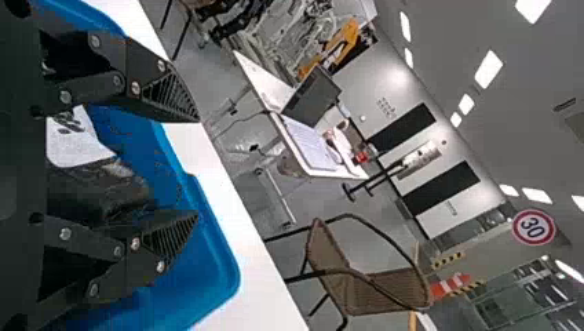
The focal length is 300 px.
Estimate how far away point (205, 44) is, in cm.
292.7
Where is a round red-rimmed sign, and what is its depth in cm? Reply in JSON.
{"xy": [533, 225], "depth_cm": 386.4}
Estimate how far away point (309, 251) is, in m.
1.33
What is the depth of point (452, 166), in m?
8.98
